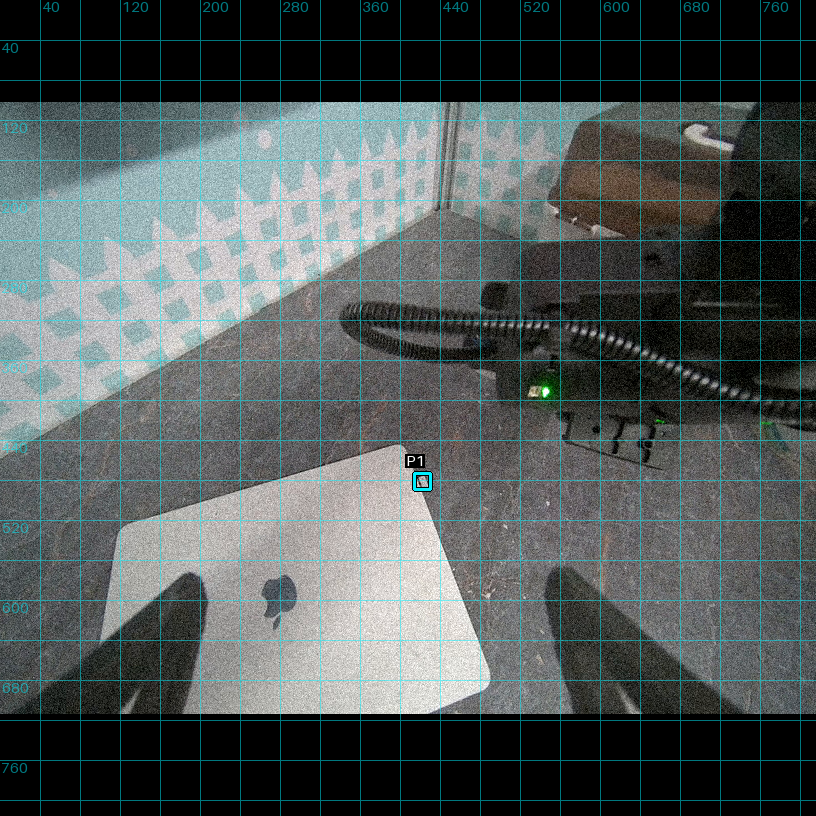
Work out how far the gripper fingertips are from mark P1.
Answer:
roughly 0.279 metres
